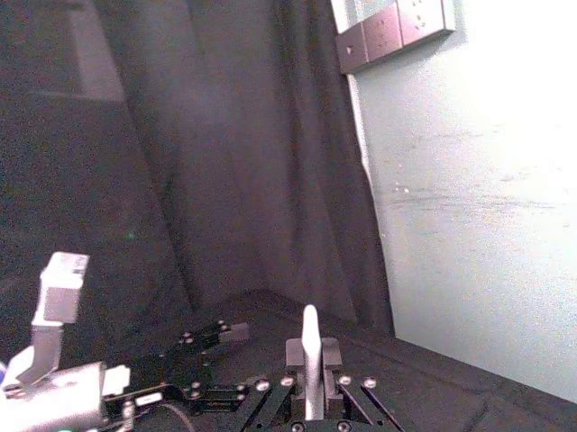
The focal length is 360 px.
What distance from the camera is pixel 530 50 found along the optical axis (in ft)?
1.872

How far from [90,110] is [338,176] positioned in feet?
1.833

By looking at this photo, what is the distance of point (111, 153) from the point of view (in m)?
0.716

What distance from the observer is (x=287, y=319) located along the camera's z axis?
694mm

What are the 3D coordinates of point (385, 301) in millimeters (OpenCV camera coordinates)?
(252, 219, 918)

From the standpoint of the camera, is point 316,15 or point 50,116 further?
point 316,15

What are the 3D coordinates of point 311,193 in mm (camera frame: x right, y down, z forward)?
(59, -57, 891)

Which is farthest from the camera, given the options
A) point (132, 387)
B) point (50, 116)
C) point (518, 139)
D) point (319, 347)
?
point (50, 116)

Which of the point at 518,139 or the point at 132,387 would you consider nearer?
the point at 132,387

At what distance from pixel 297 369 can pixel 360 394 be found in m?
0.026

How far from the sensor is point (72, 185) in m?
0.688

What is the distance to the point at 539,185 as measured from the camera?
609 millimetres

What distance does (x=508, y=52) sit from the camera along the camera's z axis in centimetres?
59.6

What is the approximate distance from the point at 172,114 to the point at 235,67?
0.597ft

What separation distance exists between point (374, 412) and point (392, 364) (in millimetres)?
410

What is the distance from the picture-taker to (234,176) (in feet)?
2.765

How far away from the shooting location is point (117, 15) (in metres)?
0.700
